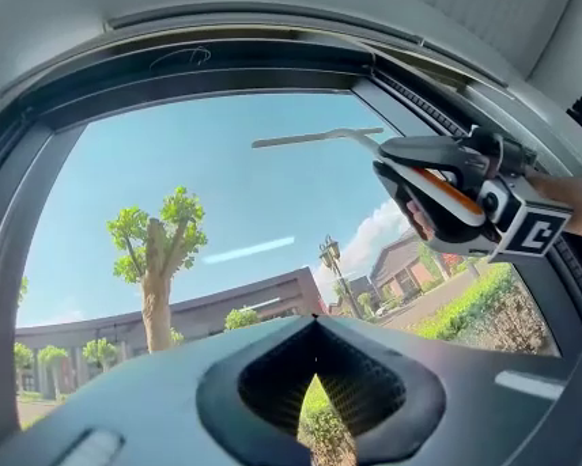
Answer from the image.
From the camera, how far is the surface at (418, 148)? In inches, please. about 6.2 in
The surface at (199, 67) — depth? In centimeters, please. about 28.4 cm
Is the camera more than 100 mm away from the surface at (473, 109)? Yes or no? yes
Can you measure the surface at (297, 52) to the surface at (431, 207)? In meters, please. about 0.399 m
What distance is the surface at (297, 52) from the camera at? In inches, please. about 12.8 in
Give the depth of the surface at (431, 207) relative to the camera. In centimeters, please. about 15.5 cm
